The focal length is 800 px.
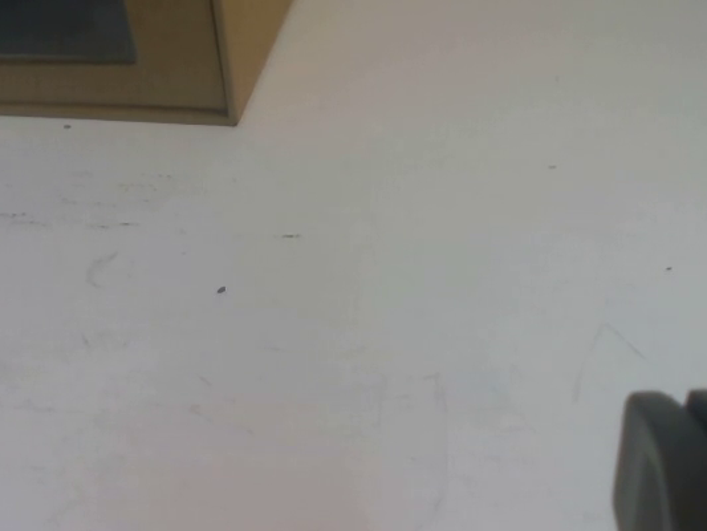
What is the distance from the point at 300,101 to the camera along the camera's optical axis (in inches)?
18.99

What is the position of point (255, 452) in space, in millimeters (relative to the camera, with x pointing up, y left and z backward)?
(-65, 34, -279)

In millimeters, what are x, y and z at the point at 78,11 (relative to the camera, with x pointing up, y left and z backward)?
(131, 141, -426)

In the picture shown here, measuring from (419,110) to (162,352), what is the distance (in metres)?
0.225

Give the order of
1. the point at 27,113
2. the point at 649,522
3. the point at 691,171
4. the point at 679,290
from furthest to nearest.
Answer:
the point at 27,113
the point at 691,171
the point at 679,290
the point at 649,522

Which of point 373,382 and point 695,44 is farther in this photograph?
point 695,44

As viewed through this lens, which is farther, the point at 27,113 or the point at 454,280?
the point at 27,113

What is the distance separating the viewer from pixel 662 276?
0.345m

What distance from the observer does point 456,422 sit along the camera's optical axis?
286 millimetres

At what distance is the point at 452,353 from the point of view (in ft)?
1.026

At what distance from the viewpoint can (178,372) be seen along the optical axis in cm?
31.1

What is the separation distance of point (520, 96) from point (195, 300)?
0.243m

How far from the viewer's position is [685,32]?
0.541m

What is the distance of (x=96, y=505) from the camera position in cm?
26.4

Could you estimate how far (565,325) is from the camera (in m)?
0.323

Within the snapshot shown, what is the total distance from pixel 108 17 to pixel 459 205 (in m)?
0.206

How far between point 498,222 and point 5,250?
0.750 feet

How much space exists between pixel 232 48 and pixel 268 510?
0.267 meters

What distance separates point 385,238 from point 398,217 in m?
0.018

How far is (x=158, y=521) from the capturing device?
259 millimetres

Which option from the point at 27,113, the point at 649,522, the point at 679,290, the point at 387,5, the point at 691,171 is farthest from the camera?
the point at 387,5

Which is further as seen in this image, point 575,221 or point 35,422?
point 575,221

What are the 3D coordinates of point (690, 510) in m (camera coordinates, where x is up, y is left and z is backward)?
(-0.025, -0.034, -0.079)
